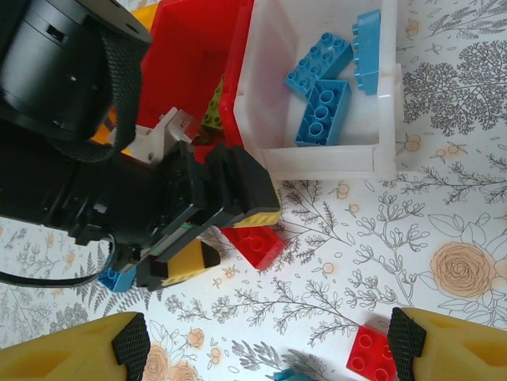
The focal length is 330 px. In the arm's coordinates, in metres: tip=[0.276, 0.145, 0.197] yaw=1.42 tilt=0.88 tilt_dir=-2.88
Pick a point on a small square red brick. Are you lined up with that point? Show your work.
Small square red brick: at (371, 352)
Going straight down, the gripper lands at: (372, 319)
Gap right in the image ≈ -0.001 m
Gap up in the image ≈ -0.020 m
Image right, in the arm's axes = (cos(yaw), sin(yaw)) = (cos(1.42), sin(1.42)) = (0.150, 0.989)
Image up, in the arm's axes = (-sin(yaw), cos(yaw)) = (-0.989, 0.150)
Move = gap right × image right + gap up × image up = -0.001 × (0.150, 0.989) + (-0.020) × (-0.989, 0.150) = (0.020, -0.004) m
Goal = tip + move = (0.276, 0.145) + (0.020, -0.004) = (0.296, 0.141) m
Distance to move = √(0.020² + (-0.004)²) = 0.02040 m
Lined up (within 0.02 m)? 0.02040 ≥ 0.02, so no
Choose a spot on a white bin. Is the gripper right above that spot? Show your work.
White bin: at (320, 159)
Going straight down, the gripper lands at: (372, 319)
Gap right in the image ≈ -0.018 m
Gap up in the image ≈ 0.121 m
Image right, in the arm's axes = (cos(yaw), sin(yaw)) = (cos(1.42), sin(1.42)) = (0.150, 0.989)
Image up, in the arm's axes = (-sin(yaw), cos(yaw)) = (-0.989, 0.150)
Move = gap right × image right + gap up × image up = -0.018 × (0.150, 0.989) + 0.121 × (-0.989, 0.150) = (-0.122, 0.000) m
Goal = tip + move = (0.276, 0.145) + (-0.122, 0.000) = (0.154, 0.145) m
Distance to move = √((-0.122)² + 0.000²) = 0.122 m
Lined up (within 0.02 m)? 0.122 ≥ 0.02, so no
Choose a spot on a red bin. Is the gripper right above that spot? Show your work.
Red bin: at (191, 75)
Going straight down, the gripper lands at: (372, 319)
Gap right in the image ≈ -0.172 m
Gap up in the image ≈ 0.277 m
Image right, in the arm's axes = (cos(yaw), sin(yaw)) = (cos(1.42), sin(1.42)) = (0.150, 0.989)
Image up, in the arm's axes = (-sin(yaw), cos(yaw)) = (-0.989, 0.150)
Move = gap right × image right + gap up × image up = -0.172 × (0.150, 0.989) + 0.277 × (-0.989, 0.150) = (-0.300, -0.129) m
Goal = tip + move = (0.276, 0.145) + (-0.300, -0.129) = (-0.024, 0.016) m
Distance to move = √((-0.300)² + (-0.129)²) = 0.327 m
Lined up (within 0.02 m)? 0.327 ≥ 0.02, so no
